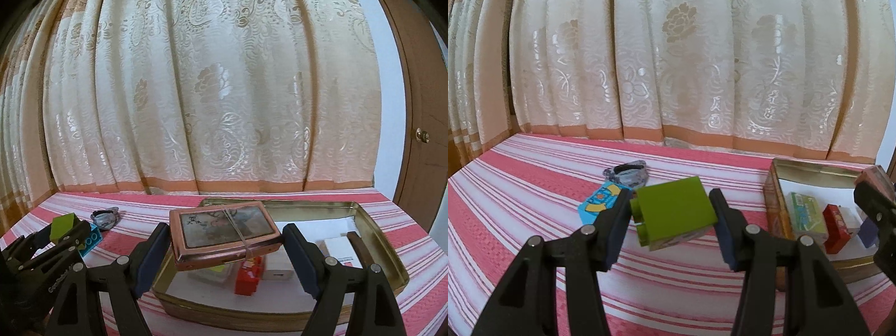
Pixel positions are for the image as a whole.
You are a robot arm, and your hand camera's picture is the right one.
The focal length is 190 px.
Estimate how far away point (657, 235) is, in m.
0.085
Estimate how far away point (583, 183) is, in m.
0.279
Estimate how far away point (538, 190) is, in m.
0.247
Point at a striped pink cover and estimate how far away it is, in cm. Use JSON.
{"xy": [521, 181], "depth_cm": 26.0}
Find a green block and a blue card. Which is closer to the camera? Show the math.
Green block: at (675, 206), depth ≈ 9.7 cm
Blue card: at (600, 201), depth ≈ 20.1 cm
Comparison: 9.7 < 20.1
Closer: green block
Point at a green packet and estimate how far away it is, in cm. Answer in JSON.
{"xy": [807, 212], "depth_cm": 17.5}
